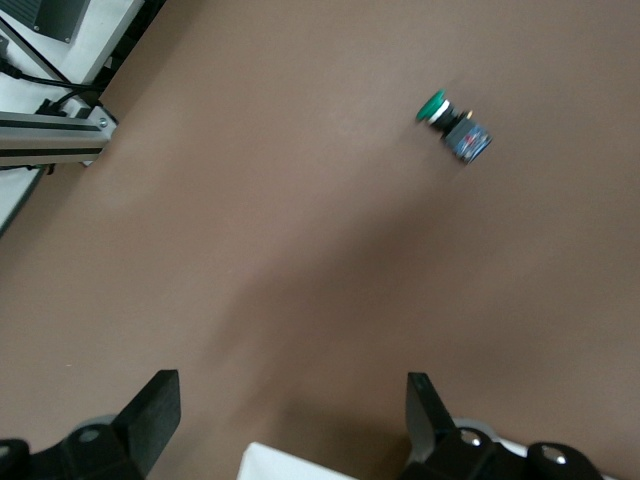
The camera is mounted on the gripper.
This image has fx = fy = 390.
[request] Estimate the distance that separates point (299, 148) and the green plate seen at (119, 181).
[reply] not found
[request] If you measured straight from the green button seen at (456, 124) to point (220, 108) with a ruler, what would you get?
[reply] roughly 10.9 in
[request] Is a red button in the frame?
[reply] no
